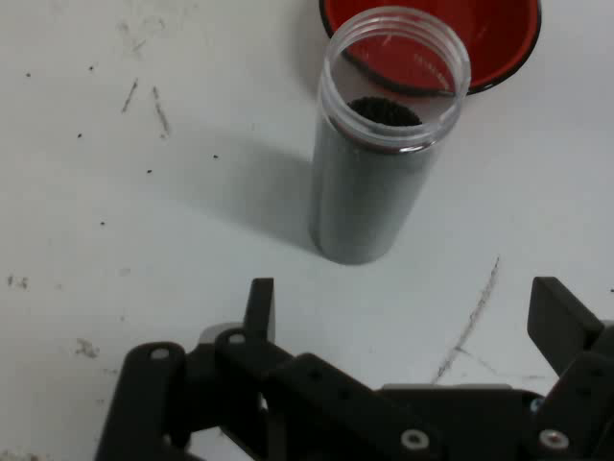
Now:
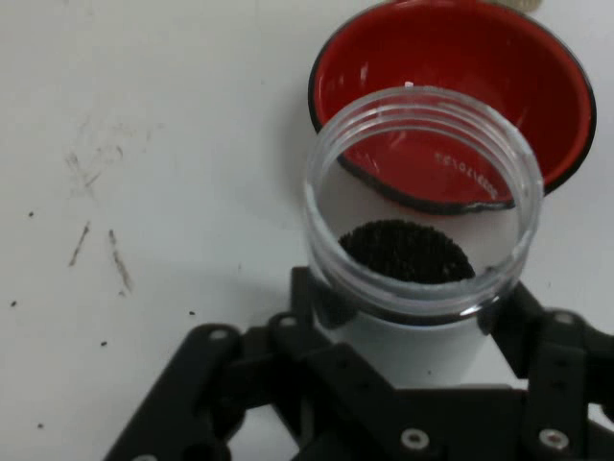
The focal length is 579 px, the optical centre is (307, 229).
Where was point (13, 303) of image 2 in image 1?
[79, 135]
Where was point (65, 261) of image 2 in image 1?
[118, 108]
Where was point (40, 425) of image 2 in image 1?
[101, 224]
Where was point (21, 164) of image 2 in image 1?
[82, 26]
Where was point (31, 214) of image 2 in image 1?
[91, 68]
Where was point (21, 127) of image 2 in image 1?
out of view
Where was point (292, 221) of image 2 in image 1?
[297, 96]
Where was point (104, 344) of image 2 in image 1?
[149, 171]
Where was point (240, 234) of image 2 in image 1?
[255, 102]
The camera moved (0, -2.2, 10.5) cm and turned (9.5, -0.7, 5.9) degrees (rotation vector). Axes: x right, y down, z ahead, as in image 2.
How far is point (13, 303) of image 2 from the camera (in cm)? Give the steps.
Same point in image 1: (79, 135)
Lens distortion: small
Without the rotation = (79, 135) rotated by (-9.5, 0.7, -5.9) degrees = (86, 255)
Disparity in x = 86 - 13 = 73 px
Pixels from centre = 86 - 307 = -221 px
Depth = (focal length × move right - pixels from centre × move ahead) / disparity = (579 × 0 - (-221) × 10.5) / 73 = (0 - (-2320.5)) / 73 = 2320.5 / 73 = 31.8 cm
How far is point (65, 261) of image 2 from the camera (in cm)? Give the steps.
Same point in image 1: (118, 108)
Lens distortion: small
Without the rotation = (118, 108) rotated by (-9.5, 0.7, -5.9) degrees = (123, 225)
Disparity in x = 123 - 65 = 58 px
Pixels from centre = 123 - 307 = -184 px
Depth = (focal length × move right - pixels from centre × move ahead) / disparity = (579 × 0 - (-184) × 10.5) / 58 = (0 - (-1932)) / 58 = 1932 / 58 = 33.3 cm
